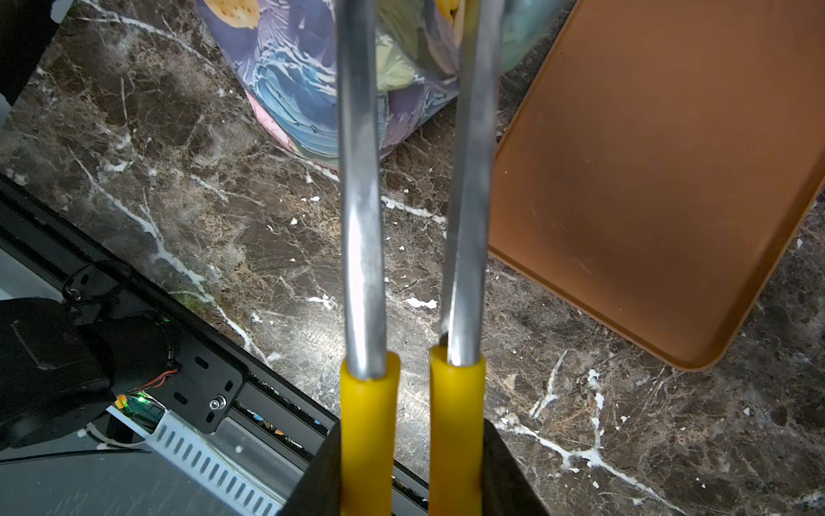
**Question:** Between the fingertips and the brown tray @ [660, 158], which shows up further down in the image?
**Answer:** the fingertips

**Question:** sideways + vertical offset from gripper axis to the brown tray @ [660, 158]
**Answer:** 23.8 cm right, then 5.0 cm up

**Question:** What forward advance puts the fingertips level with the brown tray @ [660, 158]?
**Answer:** approximately 22.9 cm

